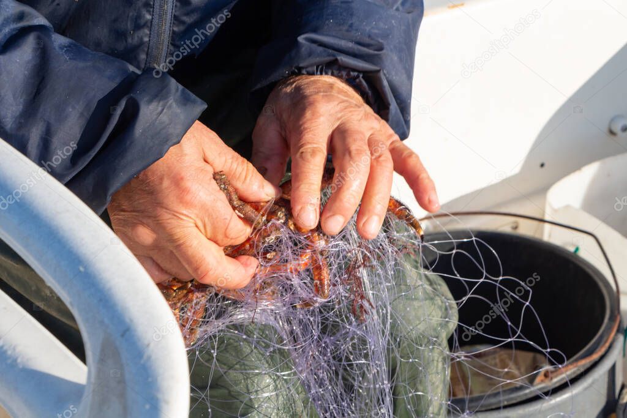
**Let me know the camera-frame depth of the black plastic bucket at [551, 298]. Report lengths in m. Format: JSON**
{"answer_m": 0.936}

